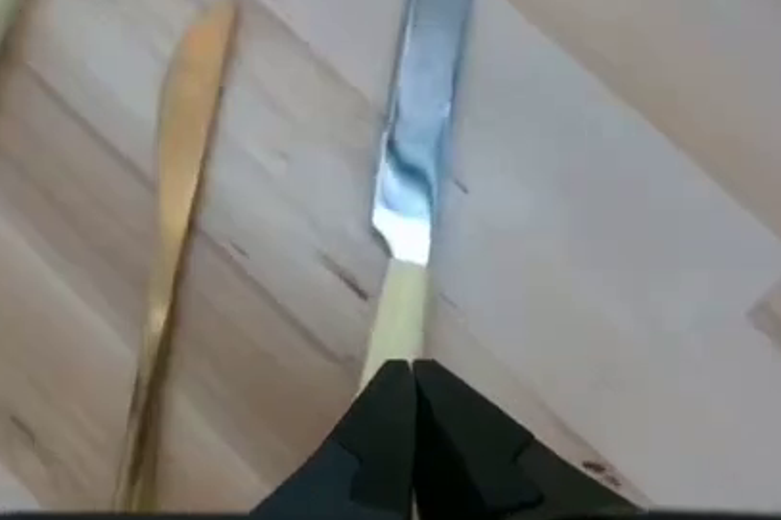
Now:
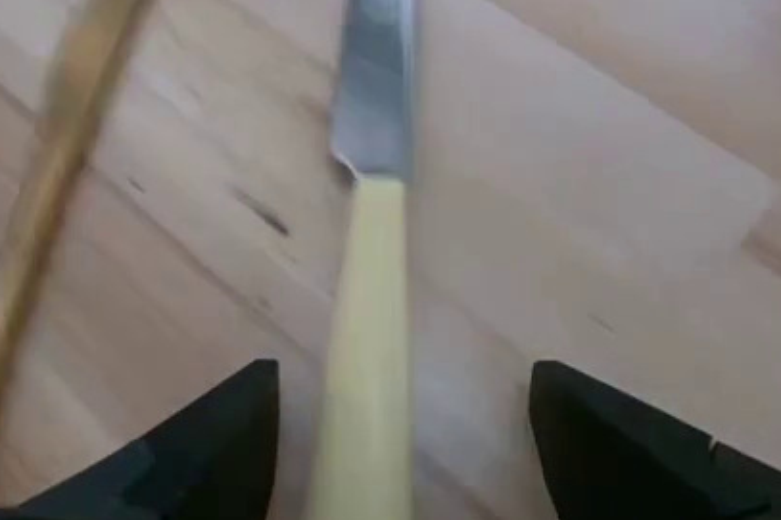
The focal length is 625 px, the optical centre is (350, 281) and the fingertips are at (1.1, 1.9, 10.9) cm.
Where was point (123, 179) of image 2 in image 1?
[227, 242]
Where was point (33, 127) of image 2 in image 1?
[148, 191]
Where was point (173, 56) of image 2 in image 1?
[257, 111]
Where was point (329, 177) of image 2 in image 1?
[381, 249]
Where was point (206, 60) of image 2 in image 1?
[288, 117]
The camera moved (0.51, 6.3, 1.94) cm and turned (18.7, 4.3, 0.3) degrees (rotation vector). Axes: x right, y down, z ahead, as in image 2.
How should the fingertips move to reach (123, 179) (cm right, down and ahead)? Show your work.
In image 1: (227, 242)
Lens distortion: small
Corrected for the turn = (227, 242) rotated by (-18.7, -4.3, -0.3) degrees = (172, 452)
Parallax in y = 452 - 179 = 273 px
Pixels from centre = 452 - 281 = 171 px
Depth = (focal length * move down - pixels from centre * move ahead) / parallax = (625 * 6.3 - 171 * 1.94) / 273 = (3937.5 - 331.74) / 273 = 3605.76 / 273 = 13.2 cm
Right of the camera = (x - centre x) * depth / focal length = (123 - 350) * 13.2 / 625 = -4.8 cm
Down from the camera = (y - centre y) * depth / focal length = (179 - 281) * 13.2 / 625 = -2.2 cm
From the fingertips = (right, down, depth) - fingertips = (-4.8, -2.2, 13.2) - (1.1, 1.9, 10.9) = (-5.9, -4.1, 2.3) cm
Is that point where the fingertips would close? no
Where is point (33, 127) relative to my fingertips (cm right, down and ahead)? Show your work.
In image 1: (148, 191)
Lens distortion: small
Corrected for the turn = (148, 191) rotated by (-18.7, -4.3, -0.3) degrees = (93, 399)
Parallax in y = 399 - 127 = 272 px
Pixels from centre = 399 - 281 = 118 px
Depth = (focal length * move down - pixels from centre * move ahead) / parallax = (625 * 6.3 - 118 * 1.94) / 272 = (3937.5 - 228.92) / 272 = 3708.58 / 272 = 13.6 cm
Right of the camera = (x - centre x) * depth / focal length = (33 - 350) * 13.6 / 625 = -6.9 cm
Down from the camera = (y - centre y) * depth / focal length = (127 - 281) * 13.6 / 625 = -3.4 cm
From the fingertips = (right, down, depth) - fingertips = (-6.9, -3.4, 13.6) - (1.1, 1.9, 10.9) = (-8.0, -5.3, 2.7) cm
Is that point where the fingertips would close? no
